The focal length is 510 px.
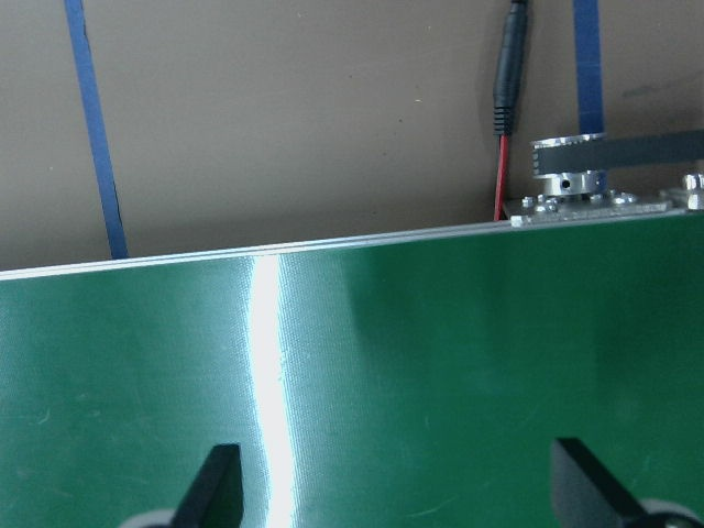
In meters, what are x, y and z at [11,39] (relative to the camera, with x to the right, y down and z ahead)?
(-0.186, -0.119, 0.270)

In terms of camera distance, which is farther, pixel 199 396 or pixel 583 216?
pixel 199 396

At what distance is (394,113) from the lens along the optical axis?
0.776 ft

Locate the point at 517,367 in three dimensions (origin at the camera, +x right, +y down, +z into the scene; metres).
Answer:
(0.056, 0.038, 0.180)

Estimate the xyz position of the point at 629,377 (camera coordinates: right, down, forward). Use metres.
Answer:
(0.093, 0.040, 0.173)

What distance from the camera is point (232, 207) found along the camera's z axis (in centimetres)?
26.1

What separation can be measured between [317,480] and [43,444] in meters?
0.129

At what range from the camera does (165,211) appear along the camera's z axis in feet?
0.883

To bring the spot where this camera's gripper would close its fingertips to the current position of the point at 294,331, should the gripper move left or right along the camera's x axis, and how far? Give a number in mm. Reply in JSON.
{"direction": "left", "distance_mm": 35}

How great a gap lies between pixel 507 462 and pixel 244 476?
4.18 inches

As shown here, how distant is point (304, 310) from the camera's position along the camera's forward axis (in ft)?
0.631

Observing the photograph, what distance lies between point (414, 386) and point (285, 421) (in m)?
0.055

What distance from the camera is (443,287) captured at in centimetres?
18.0

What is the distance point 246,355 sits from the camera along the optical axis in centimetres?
20.1

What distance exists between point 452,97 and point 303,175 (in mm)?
80

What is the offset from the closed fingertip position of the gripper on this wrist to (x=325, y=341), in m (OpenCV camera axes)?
(-0.024, -0.029, 0.033)

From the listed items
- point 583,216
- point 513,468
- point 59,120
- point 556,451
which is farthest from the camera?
point 59,120

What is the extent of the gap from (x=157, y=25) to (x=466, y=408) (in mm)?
230

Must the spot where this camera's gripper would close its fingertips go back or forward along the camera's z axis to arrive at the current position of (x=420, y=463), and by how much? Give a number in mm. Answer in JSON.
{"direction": "forward", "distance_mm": 34}

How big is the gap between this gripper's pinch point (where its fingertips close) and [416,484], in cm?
4.6

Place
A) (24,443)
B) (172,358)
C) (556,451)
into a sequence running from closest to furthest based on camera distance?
1. (556,451)
2. (172,358)
3. (24,443)

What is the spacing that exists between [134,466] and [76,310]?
7.2 centimetres

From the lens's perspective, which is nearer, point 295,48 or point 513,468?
point 513,468

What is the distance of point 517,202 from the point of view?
0.224 metres

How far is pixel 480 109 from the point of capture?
0.750ft

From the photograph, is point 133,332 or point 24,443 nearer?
point 133,332

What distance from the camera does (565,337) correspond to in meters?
0.175
